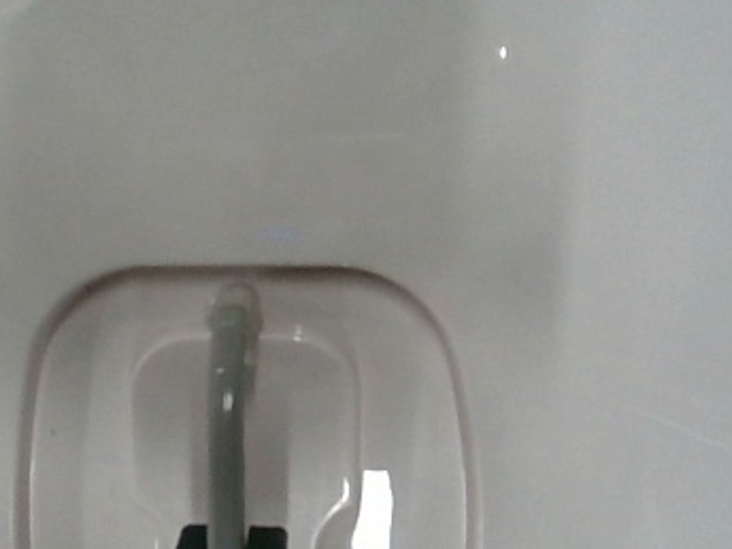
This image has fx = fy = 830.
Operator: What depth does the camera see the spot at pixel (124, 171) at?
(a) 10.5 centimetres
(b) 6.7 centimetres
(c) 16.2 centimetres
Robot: c
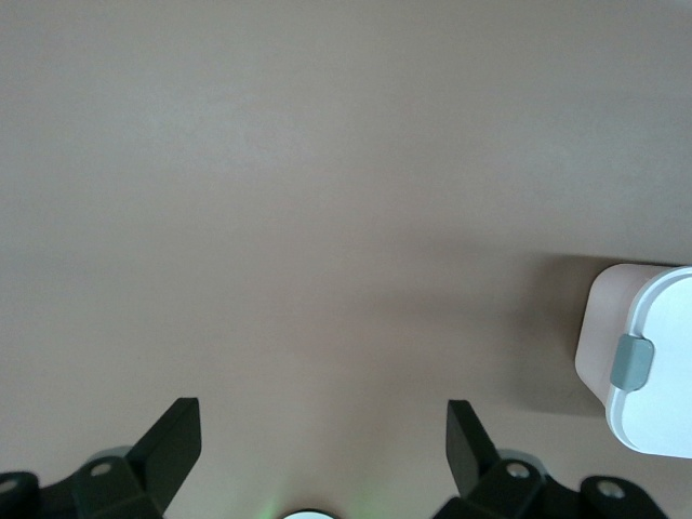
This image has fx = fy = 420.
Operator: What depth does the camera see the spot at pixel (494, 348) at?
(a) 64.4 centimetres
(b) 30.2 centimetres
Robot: a
